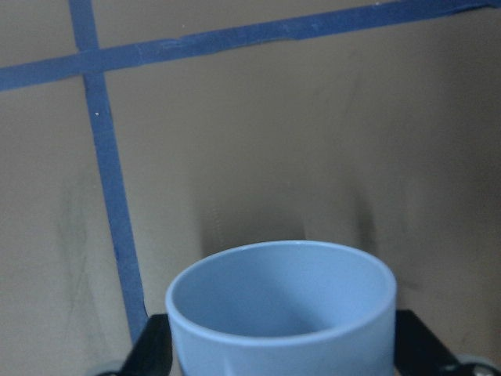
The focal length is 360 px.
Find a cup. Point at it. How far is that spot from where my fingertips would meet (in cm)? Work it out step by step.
Where the fingertips would meet: at (279, 320), depth ~ 16.0 cm
Cup: at (284, 307), depth ~ 15.7 cm
Forward = object depth - fingertip depth = 15.7 - 16.0 = -0.3 cm
Right of the fingertips ~ 0.2 cm
Down from the fingertips ~ -0.7 cm
Total distance = sqrt(forward**2 + right**2 + down**2) = sqrt((-0.3)**2 + 0.2**2 + (-0.7)**2) = 0.8 cm
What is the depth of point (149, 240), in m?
0.172
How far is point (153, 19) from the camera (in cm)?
16.4
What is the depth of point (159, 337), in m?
0.128
